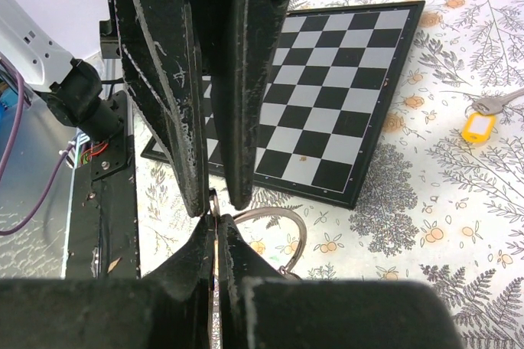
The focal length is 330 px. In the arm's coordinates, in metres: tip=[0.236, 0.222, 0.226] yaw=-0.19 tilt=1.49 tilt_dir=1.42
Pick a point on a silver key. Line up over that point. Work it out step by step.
Silver key: pixel (489, 105)
Where the gripper would land: (217, 220)
Gap right in the image ≈ 0.220 m
Gap up in the image ≈ 0.193 m
Image right, in the arm's axes = (cos(yaw), sin(yaw)) = (cos(-0.19), sin(-0.19)) = (0.982, -0.189)
Image up, in the arm's axes = (-sin(yaw), cos(yaw)) = (0.189, 0.982)
Move = gap right · image right + gap up · image up = 0.220 · (0.982, -0.189) + 0.193 · (0.189, 0.982) = (0.253, 0.148) m
Target = tip + move = (0.236, 0.222) + (0.253, 0.148) = (0.489, 0.370) m
Distance to move = √(0.253² + 0.148²) = 0.293 m
Lined up to begin with (within 0.02 m)? 0.293 ≥ 0.02, so no
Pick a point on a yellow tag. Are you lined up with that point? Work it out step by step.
Yellow tag: pixel (478, 129)
Where the gripper would land: (217, 220)
Gap right in the image ≈ 0.199 m
Gap up in the image ≈ 0.164 m
Image right, in the arm's axes = (cos(yaw), sin(yaw)) = (cos(-0.19), sin(-0.19)) = (0.982, -0.189)
Image up, in the arm's axes = (-sin(yaw), cos(yaw)) = (0.189, 0.982)
Move = gap right · image right + gap up · image up = 0.199 · (0.982, -0.189) + 0.164 · (0.189, 0.982) = (0.226, 0.123) m
Target = tip + move = (0.236, 0.222) + (0.226, 0.123) = (0.462, 0.345) m
Distance to move = √(0.226² + 0.123²) = 0.257 m
Lined up (within 0.02 m)? 0.257 ≥ 0.02, so no
